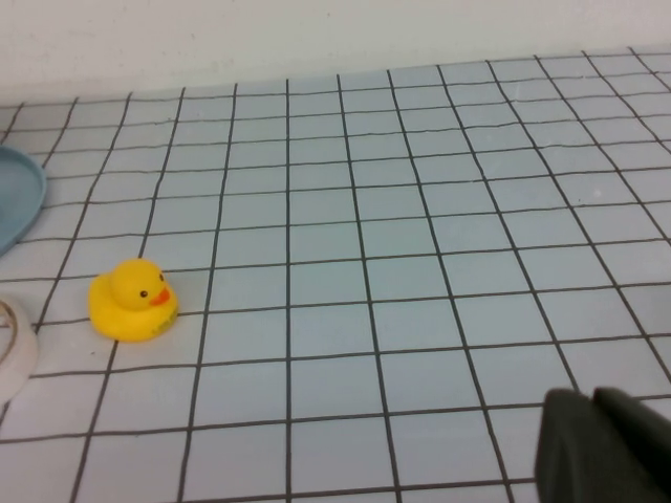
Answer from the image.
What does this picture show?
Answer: A yellow toy duck sits on a white surface marked with a grid of black lines, with a blue rounded object and a whitish ring-shaped object partly visible at the left edge and a dark gripper at the lower right.
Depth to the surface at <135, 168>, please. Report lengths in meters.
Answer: 0.416 m
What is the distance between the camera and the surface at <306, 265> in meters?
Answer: 0.341 m
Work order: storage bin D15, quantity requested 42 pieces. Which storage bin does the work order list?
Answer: The work order lists storage bin D15.
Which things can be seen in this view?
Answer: A yellow toy duck, part of a blue rounded object, part of a whitish ring-shaped object, a black-lined white surface and a dark gripper part.
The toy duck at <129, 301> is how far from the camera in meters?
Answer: 0.292 m
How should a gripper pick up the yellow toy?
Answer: Close gently around the sides of its body, without squeezing too hard.
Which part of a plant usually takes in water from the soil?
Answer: The roots usually take in water from the soil.
